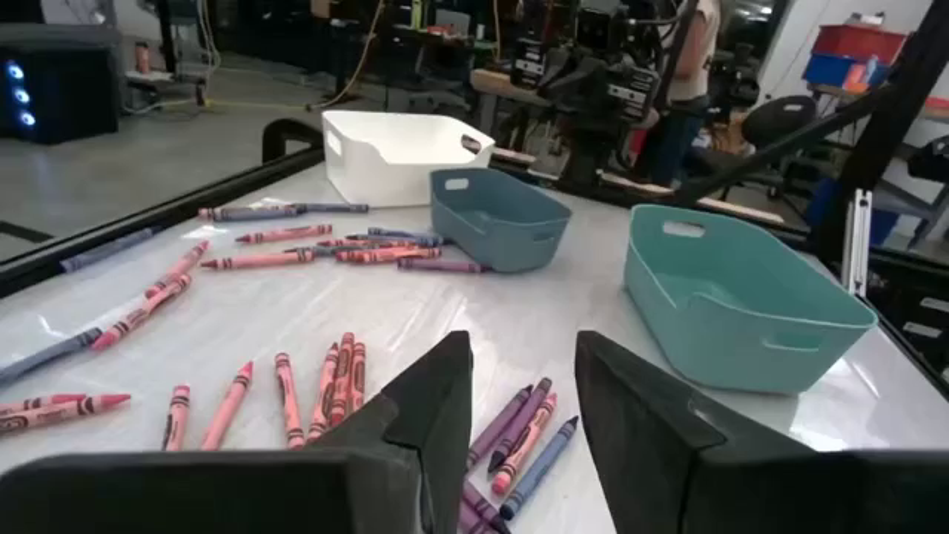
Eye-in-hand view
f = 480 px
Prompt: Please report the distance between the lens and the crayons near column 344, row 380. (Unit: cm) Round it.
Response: 31

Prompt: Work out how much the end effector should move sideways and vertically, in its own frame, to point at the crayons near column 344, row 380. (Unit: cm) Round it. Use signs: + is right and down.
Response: [-10, 11]

